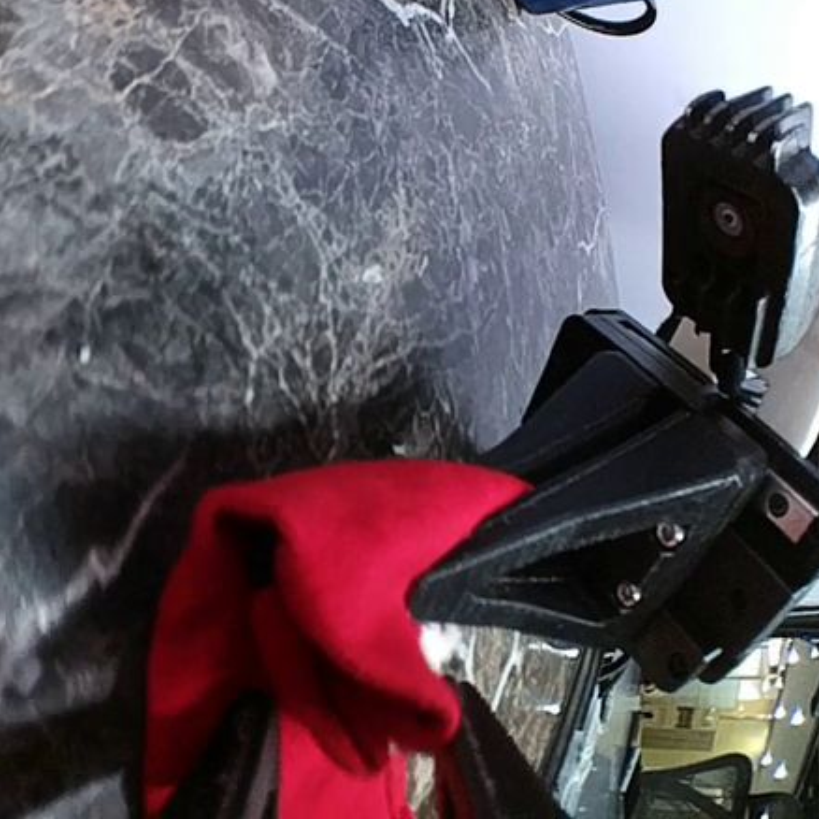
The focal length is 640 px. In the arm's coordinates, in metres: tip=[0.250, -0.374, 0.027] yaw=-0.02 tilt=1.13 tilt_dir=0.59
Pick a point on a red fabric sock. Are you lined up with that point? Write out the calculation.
Red fabric sock: at (322, 640)
Spot straight below the gripper: (263, 687)
Gap right in the image: about -0.020 m (measured parallel to the ground, though from here the point appears right of the landing spot)
Gap up in the image: about 0.018 m
Image right, in the arm's axes = (cos(yaw), sin(yaw)) = (cos(-0.02), sin(-0.02)) = (1.000, -0.020)
Image up, in the arm's axes = (-sin(yaw), cos(yaw)) = (0.020, 1.000)
Move = gap right * image right + gap up * image up = -0.020 * (1.000, -0.020) + 0.018 * (0.020, 1.000) = (-0.020, 0.018) m
Target = tip + move = (0.250, -0.374) + (-0.020, 0.018) = (0.230, -0.356) m
Distance to move = sqrt((-0.020)^2 + 0.018^2) = 0.027 m
Lined up (within 0.02 m)? 0.027 >= 0.02, so no
